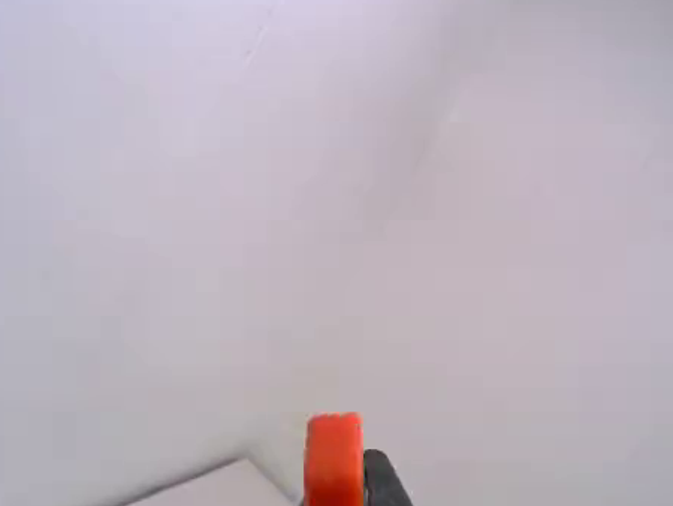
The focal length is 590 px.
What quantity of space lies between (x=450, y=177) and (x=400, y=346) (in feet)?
0.942

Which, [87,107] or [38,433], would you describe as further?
[38,433]

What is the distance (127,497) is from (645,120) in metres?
0.906

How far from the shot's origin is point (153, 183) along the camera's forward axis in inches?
21.65

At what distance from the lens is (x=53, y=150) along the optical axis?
0.451 m

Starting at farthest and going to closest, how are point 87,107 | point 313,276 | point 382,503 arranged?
point 313,276, point 87,107, point 382,503

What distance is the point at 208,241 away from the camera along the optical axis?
2.162 ft

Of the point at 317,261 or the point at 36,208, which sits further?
the point at 317,261

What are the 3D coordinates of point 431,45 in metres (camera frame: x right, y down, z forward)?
(0.131, -0.286, 0.811)

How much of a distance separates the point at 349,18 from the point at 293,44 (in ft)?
0.282

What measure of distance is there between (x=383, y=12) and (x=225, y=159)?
10.25 inches

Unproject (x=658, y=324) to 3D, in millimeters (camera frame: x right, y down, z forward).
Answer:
(447, 98, 790)

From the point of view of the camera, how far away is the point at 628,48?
837 mm

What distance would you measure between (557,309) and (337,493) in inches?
33.55

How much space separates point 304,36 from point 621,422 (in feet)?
2.170

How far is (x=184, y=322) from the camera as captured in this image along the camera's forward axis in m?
0.706

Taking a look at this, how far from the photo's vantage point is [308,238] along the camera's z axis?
2.719ft

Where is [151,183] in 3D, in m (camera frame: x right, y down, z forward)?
(-0.171, -0.064, 0.548)

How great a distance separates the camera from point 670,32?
32.04 inches

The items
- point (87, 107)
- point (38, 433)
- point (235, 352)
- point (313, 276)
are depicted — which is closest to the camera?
point (87, 107)

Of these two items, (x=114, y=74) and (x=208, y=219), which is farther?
(x=208, y=219)

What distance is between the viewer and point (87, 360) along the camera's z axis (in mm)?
606

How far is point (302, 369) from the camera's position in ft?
3.370
